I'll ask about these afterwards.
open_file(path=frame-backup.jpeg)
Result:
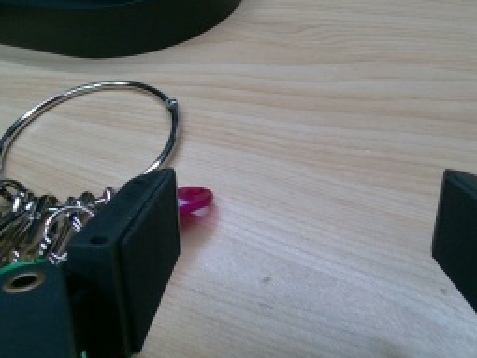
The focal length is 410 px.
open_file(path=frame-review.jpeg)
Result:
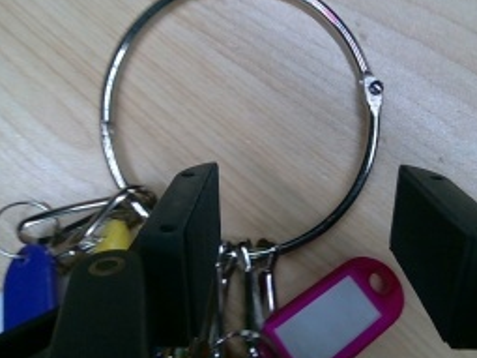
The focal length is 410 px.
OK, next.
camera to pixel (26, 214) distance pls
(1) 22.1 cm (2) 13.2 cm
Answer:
(2) 13.2 cm
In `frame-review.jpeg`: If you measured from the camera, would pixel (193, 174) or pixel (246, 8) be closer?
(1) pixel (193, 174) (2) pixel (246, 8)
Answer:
(1) pixel (193, 174)
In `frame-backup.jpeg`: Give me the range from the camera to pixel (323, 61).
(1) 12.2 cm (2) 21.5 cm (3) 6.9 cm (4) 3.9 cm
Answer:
(2) 21.5 cm
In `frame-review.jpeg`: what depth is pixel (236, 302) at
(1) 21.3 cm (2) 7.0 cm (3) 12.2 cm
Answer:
(3) 12.2 cm
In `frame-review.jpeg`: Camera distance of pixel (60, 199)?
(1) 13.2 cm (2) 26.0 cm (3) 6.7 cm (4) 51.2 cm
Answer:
(1) 13.2 cm
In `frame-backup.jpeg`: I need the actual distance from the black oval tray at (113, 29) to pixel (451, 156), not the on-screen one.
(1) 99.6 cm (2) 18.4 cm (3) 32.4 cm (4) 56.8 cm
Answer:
(2) 18.4 cm
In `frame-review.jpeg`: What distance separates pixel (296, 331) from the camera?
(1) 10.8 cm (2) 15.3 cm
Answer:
(1) 10.8 cm
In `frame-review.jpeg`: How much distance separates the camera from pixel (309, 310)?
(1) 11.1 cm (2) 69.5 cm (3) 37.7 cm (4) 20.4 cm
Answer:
(1) 11.1 cm
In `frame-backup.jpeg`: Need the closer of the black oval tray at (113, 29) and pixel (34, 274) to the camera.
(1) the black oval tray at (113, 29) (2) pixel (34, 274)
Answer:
(2) pixel (34, 274)
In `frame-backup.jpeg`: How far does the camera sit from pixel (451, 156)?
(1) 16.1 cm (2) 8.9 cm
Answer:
(1) 16.1 cm
